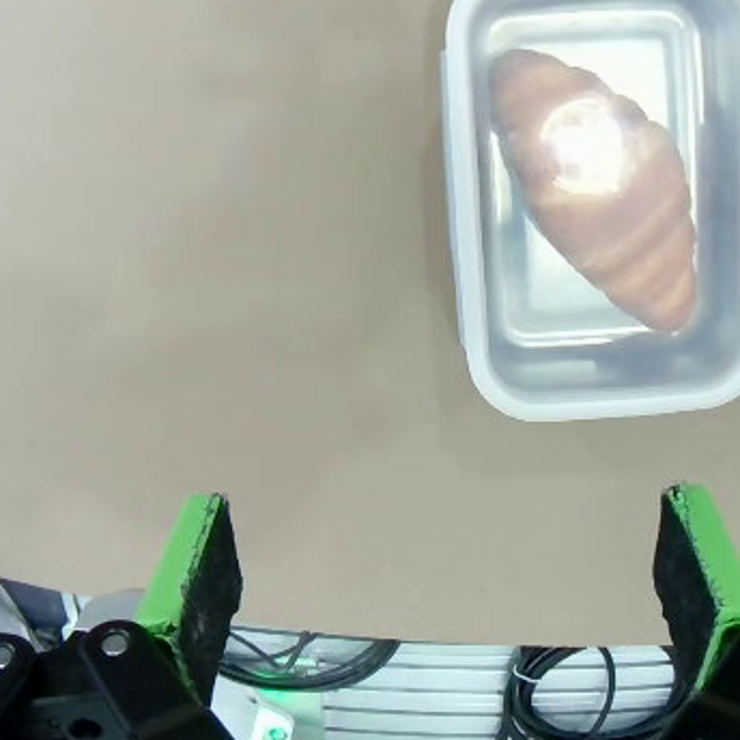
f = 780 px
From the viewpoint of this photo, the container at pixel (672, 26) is 0.335 metres away.
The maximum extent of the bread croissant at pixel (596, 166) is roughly 0.129 metres.
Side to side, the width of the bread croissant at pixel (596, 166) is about 0.068 metres.
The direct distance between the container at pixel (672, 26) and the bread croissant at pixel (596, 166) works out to 0.088 metres.
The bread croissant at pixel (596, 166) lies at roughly 0.310 metres from the camera.
